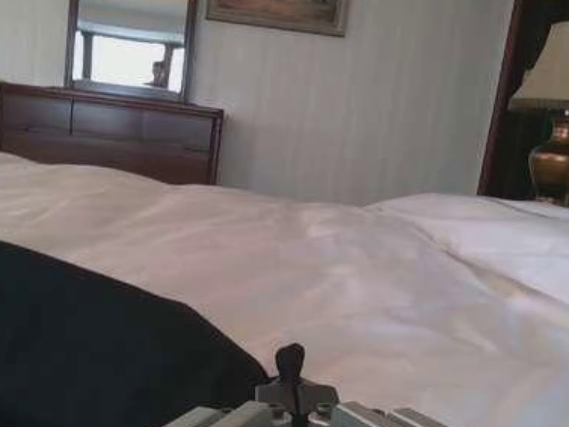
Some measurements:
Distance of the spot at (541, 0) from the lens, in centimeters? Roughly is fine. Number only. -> 345
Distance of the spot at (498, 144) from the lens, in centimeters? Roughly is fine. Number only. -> 352
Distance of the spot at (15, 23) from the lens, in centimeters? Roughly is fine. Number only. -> 339
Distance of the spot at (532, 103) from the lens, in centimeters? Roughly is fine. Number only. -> 232
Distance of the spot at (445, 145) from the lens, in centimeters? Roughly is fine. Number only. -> 366
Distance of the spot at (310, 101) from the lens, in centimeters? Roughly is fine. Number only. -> 357
